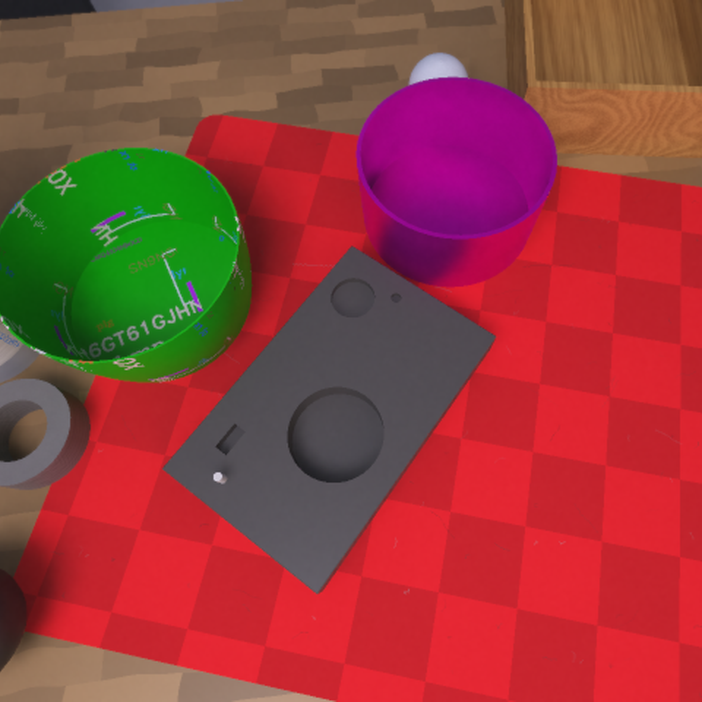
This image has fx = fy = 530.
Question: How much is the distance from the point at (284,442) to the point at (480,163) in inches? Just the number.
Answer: 8.6

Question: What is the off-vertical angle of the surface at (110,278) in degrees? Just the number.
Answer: 90

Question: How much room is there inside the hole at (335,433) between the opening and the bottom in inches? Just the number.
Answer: 0.5

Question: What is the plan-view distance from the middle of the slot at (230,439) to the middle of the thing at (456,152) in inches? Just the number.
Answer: 7.4

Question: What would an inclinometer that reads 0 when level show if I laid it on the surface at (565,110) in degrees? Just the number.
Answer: 90

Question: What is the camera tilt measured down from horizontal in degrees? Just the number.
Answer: 69

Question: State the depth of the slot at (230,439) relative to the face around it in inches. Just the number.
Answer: 0.2

